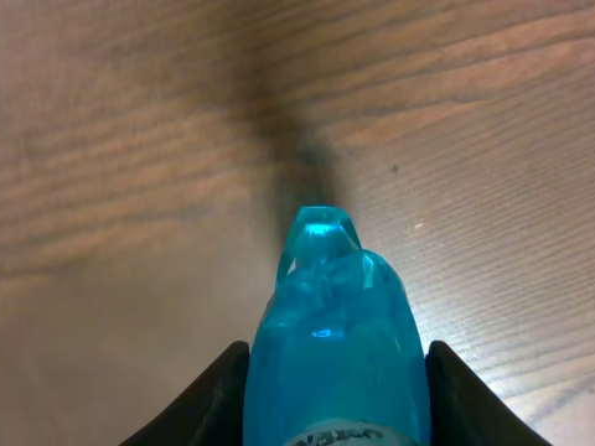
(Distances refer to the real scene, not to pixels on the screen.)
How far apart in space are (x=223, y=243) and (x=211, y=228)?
0.038ft

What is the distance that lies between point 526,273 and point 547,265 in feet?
0.043

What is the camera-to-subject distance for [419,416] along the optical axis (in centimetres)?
6.9

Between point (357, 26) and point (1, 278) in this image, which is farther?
point (1, 278)

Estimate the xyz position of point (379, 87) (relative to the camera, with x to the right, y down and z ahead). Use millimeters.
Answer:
(47, -77, 226)

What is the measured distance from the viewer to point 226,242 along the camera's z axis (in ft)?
0.801

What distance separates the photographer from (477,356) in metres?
0.238

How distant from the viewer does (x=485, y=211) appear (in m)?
0.228

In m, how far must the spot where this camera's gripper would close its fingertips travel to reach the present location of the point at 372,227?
0.149

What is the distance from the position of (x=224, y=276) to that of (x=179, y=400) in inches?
7.01

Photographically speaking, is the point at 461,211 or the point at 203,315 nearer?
the point at 461,211

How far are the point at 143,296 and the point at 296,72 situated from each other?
162 millimetres

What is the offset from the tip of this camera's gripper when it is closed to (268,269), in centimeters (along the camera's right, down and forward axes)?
(-2.3, -0.6, 14.8)

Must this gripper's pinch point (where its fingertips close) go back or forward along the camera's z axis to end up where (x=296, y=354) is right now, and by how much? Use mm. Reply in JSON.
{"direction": "back", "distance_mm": 18}

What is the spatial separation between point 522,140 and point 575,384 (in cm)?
15.5

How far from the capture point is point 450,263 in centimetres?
23.3

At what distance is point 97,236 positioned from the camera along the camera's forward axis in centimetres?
25.1

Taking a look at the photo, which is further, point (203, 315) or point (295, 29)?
point (203, 315)

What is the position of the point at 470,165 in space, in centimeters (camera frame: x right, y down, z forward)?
(10.0, -3.3, 22.6)

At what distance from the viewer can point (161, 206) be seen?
245 mm

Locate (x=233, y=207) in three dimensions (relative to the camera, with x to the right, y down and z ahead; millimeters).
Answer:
(-37, -9, 241)

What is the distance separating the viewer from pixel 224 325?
0.249 metres

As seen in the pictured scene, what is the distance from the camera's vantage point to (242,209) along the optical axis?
24.1 centimetres

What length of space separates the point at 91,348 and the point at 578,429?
1.016ft

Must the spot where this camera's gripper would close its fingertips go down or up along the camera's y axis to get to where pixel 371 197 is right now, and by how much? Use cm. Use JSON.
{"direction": "up", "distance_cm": 4.9}
